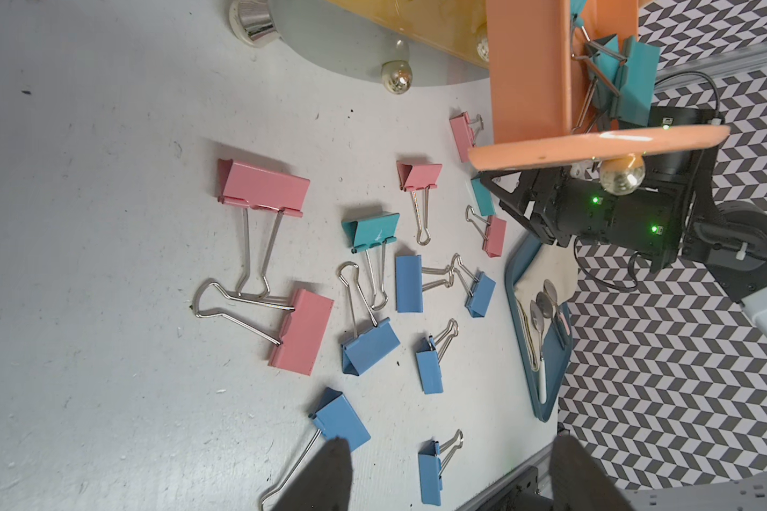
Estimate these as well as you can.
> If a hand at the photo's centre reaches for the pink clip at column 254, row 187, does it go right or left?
Left.
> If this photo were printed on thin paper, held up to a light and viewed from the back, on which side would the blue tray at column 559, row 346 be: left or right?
Left.
